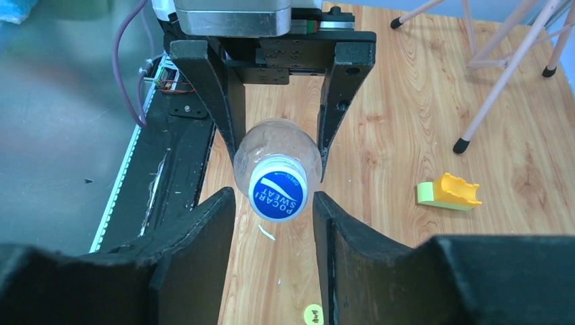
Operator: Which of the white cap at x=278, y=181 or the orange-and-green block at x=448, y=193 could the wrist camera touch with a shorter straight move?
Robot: The white cap
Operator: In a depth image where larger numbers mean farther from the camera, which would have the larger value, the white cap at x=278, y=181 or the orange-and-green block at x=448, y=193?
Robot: The orange-and-green block
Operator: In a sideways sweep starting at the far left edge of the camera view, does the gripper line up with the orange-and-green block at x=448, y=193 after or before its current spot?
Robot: After
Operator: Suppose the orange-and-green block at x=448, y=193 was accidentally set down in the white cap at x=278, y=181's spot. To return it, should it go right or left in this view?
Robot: Right
